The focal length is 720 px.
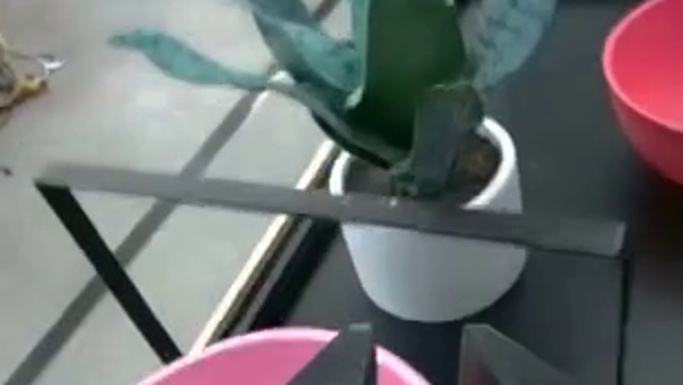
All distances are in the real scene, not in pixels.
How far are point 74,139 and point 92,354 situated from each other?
3.162 ft

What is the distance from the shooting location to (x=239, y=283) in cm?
43.3

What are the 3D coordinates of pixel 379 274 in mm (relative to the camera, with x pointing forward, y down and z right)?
(379, 44, 20)

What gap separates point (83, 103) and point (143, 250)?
0.884 metres

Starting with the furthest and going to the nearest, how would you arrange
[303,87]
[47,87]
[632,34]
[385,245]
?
[47,87] > [632,34] > [385,245] > [303,87]

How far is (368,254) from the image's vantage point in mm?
375

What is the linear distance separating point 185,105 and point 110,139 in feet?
0.845

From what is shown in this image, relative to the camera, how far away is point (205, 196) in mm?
227

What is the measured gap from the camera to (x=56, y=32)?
3006mm

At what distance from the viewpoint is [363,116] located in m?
0.287

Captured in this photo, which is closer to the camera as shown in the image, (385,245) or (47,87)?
(385,245)

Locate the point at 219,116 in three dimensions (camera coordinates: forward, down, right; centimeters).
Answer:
(222.0, -22.8, -37.2)

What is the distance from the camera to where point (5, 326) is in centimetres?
174.6

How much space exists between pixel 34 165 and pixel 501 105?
2.065 meters

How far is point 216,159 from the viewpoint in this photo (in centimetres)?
205.2

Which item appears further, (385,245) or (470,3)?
(470,3)

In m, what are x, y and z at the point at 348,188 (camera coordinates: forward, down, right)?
(0.384, -0.002, 0.004)

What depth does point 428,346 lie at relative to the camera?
37.6cm

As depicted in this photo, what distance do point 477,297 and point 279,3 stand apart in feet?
0.580

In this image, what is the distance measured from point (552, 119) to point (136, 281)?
4.788 feet

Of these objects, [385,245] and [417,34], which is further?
[385,245]

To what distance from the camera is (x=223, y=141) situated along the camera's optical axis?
2.111m

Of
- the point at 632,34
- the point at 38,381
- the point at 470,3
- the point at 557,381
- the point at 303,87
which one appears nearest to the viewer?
the point at 557,381
